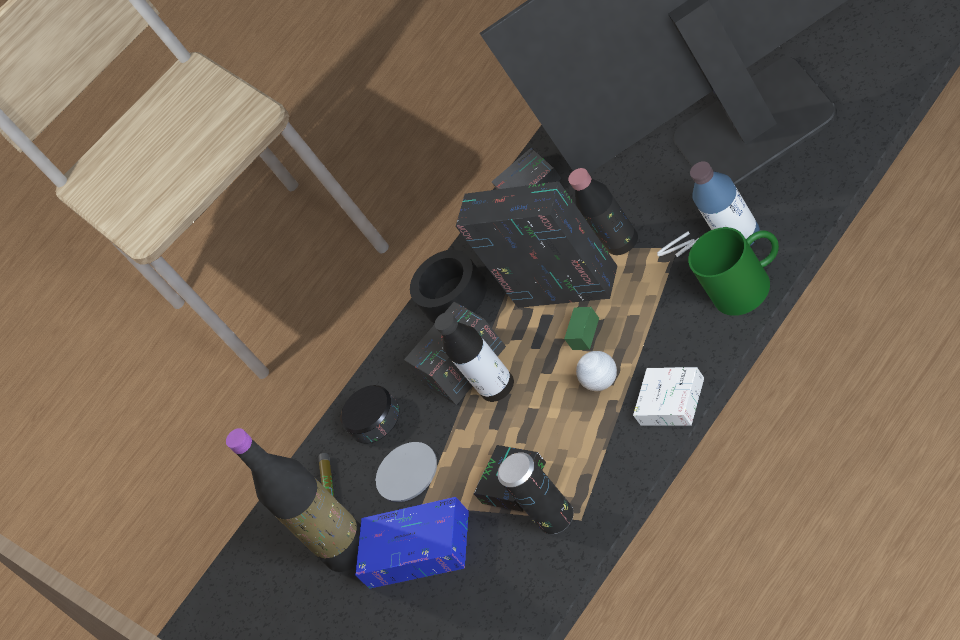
The z-distance from the camera to the coaster at column 406, row 472 is three hundred two centimetres.
The coaster at column 406, row 472 lies at a distance from the bottle at column 721, row 201 of about sixty centimetres.
Taking depth into account, the box at column 668, row 396 and the can at column 369, row 414 are forty-eight centimetres apart.
The box at column 668, row 396 is at a depth of two hundred eighty-four centimetres.
